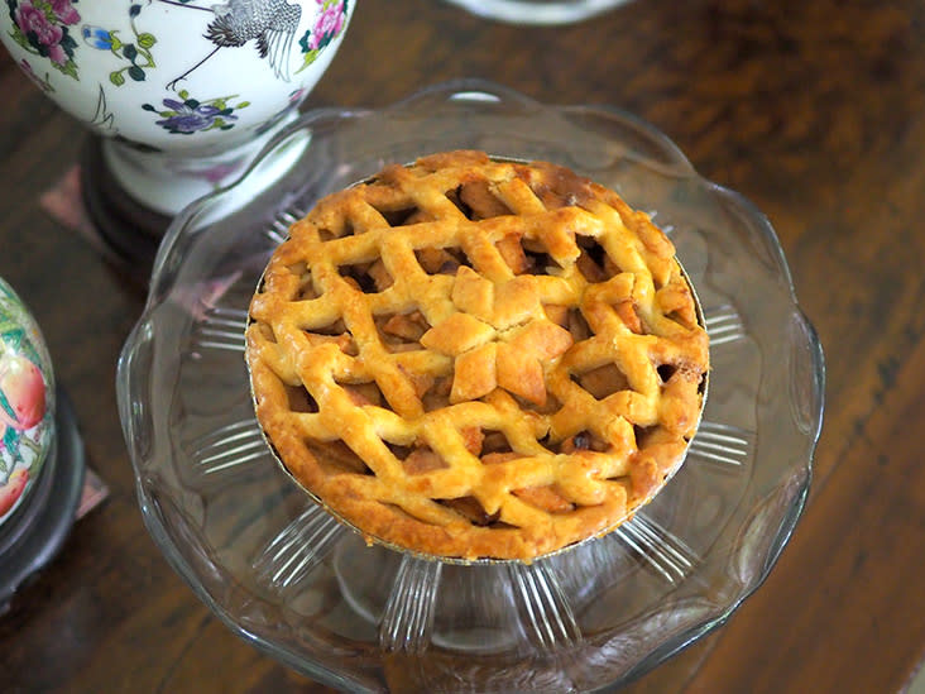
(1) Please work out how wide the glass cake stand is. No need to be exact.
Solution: Approx. 31 centimeters.
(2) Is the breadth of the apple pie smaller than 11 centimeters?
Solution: No.
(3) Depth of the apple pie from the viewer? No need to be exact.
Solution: Approx. 73 centimeters.
